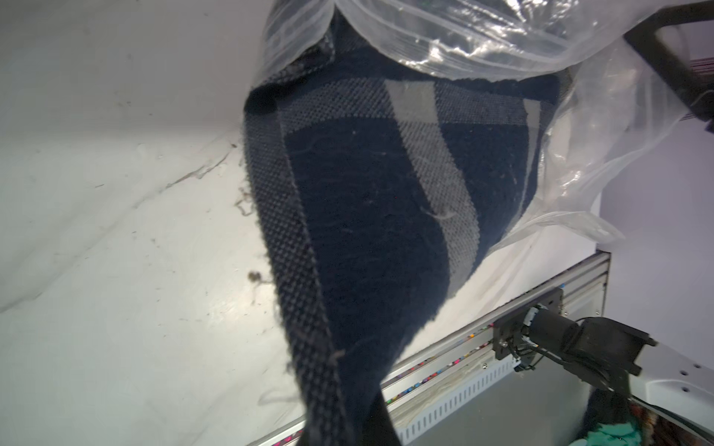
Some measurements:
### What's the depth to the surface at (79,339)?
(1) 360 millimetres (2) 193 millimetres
2

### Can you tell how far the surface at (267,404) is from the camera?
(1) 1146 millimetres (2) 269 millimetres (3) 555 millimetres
2

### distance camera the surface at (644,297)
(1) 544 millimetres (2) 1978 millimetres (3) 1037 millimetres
1

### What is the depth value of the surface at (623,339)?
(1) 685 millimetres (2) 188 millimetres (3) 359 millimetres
3

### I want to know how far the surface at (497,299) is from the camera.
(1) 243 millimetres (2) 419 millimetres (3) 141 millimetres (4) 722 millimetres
2

